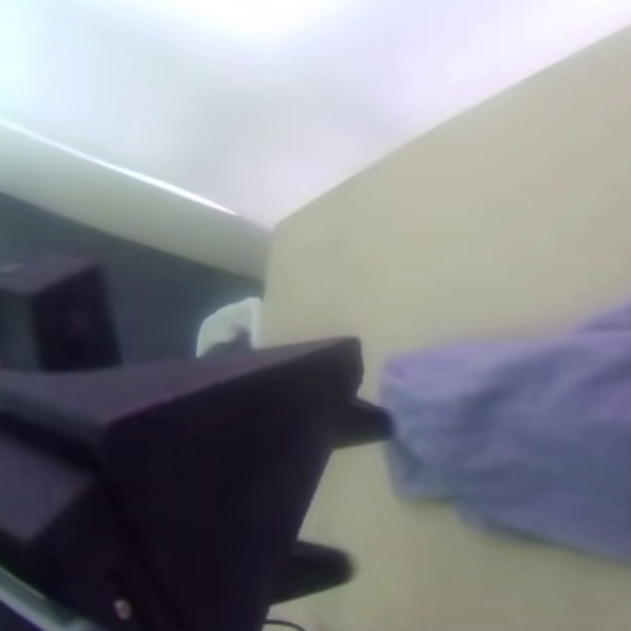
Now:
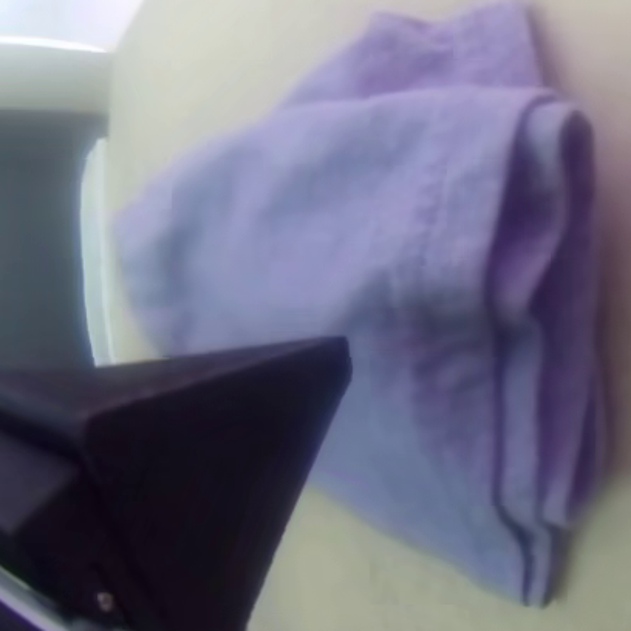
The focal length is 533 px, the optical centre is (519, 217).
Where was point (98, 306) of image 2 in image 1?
hidden
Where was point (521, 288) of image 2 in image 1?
out of view
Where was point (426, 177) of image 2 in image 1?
out of view
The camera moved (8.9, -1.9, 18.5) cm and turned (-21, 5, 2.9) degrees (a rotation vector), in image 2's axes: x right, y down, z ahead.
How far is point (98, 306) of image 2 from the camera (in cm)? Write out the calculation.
In image 1: hidden, so can't triangulate
Depth ≈ 81.5 cm
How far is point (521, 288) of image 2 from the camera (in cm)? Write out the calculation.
In image 1: out of view, so can't triangulate
Depth ≈ 10.5 cm
